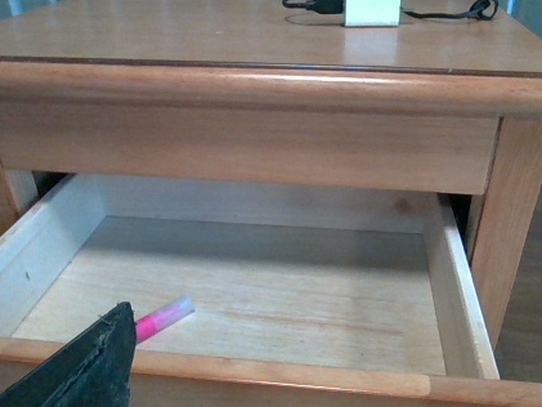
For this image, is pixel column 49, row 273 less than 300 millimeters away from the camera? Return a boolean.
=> false
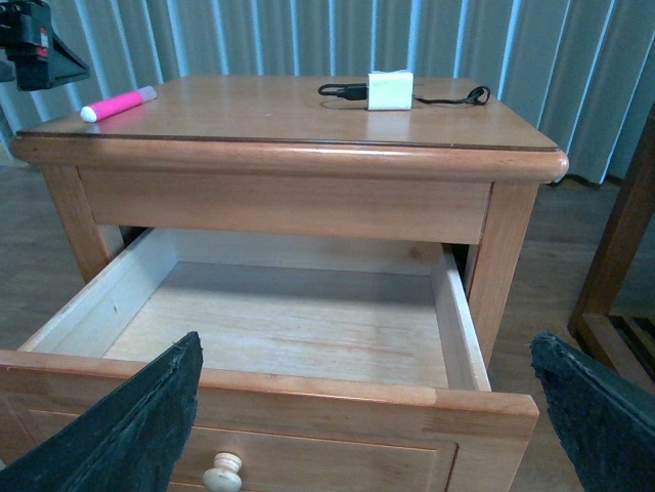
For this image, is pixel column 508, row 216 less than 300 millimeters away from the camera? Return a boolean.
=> false
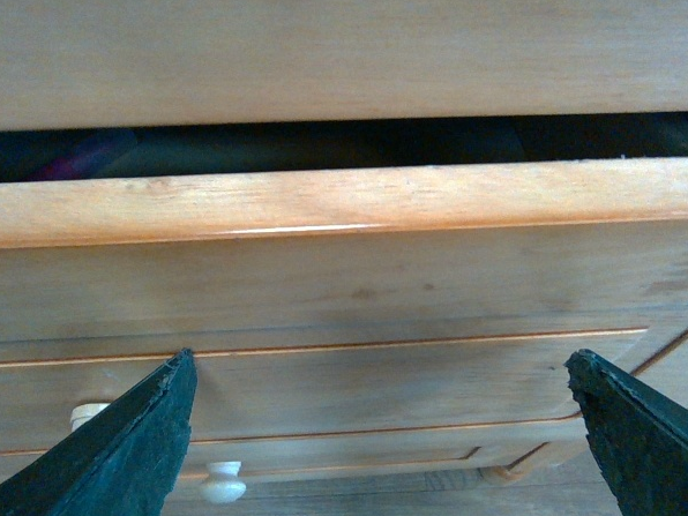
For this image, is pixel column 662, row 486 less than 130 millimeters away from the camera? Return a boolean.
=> true
